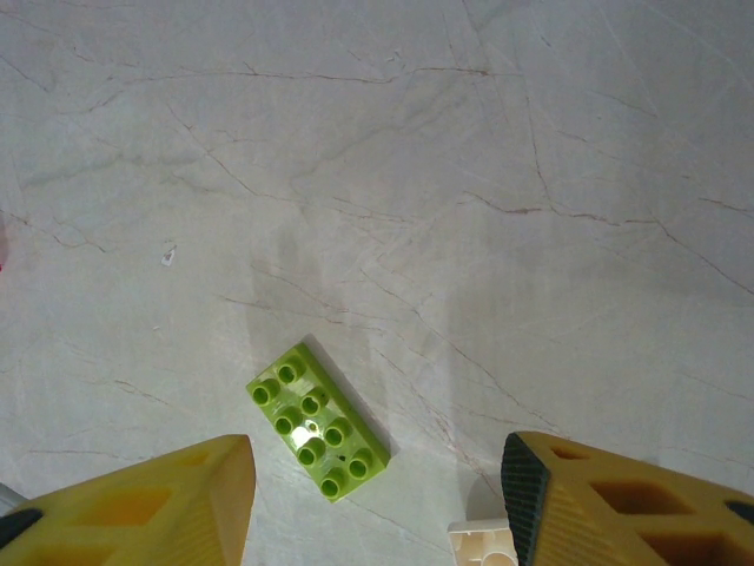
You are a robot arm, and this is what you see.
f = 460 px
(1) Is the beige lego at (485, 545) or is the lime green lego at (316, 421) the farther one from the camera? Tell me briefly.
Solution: The lime green lego, I'd say.
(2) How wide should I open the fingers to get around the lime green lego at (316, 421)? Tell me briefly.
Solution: Around 1.4 inches, I'd say.
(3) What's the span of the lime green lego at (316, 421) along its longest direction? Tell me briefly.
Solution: Around 2.4 inches long.
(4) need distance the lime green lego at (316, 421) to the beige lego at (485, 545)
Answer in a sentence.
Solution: I get 3.2 inches.
